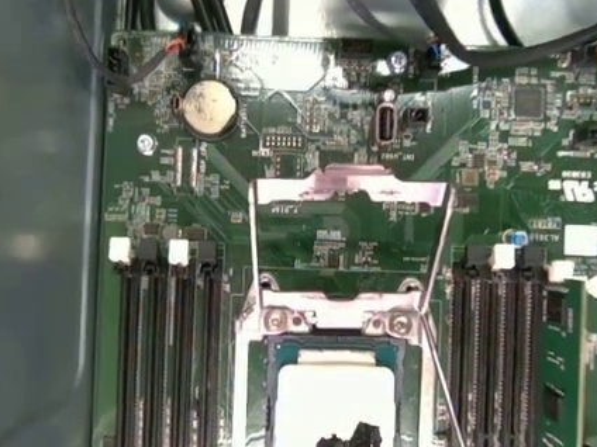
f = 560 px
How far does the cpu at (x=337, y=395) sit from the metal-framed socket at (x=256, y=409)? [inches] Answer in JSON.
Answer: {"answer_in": 1.2}
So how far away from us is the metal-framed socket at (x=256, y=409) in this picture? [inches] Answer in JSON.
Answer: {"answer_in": 8.3}
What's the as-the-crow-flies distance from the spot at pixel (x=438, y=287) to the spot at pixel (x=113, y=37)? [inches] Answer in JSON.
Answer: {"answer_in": 6.2}
